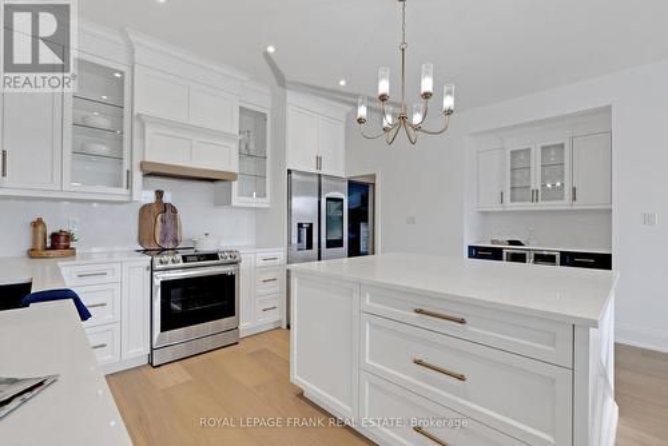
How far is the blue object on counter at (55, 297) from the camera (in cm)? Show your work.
Endpoints: (23, 299), (92, 316)
Real size ≈ 26.8 cm
Size in the image = √((92 − 23)² + (316 − 299)²) = 71 px
Focal length ≈ 330 px
Distance = focal length × real size / size in the image = 330 × 26.8 / 71 = 124.6 cm
